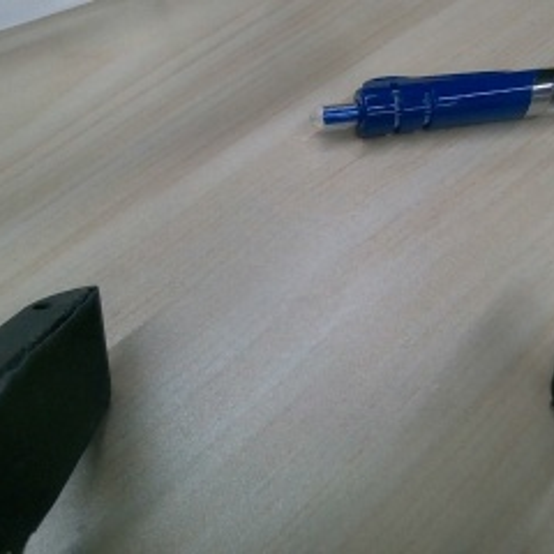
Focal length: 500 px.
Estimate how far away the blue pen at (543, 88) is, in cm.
12.5
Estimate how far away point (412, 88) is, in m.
0.125
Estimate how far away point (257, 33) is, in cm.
14.9
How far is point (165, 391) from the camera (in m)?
0.100
